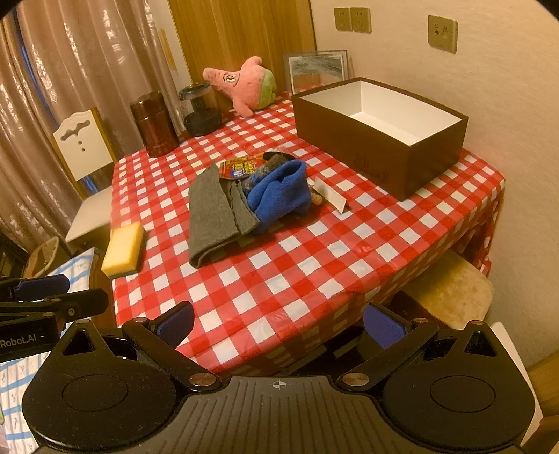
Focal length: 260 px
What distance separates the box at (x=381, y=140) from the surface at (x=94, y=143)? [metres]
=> 1.517
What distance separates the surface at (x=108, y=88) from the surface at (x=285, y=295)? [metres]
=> 1.653
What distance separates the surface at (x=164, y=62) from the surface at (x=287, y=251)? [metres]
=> 1.512
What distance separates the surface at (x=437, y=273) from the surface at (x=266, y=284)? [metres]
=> 0.426
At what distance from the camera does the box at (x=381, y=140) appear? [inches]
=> 15.4
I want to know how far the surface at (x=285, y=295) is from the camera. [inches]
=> 14.0
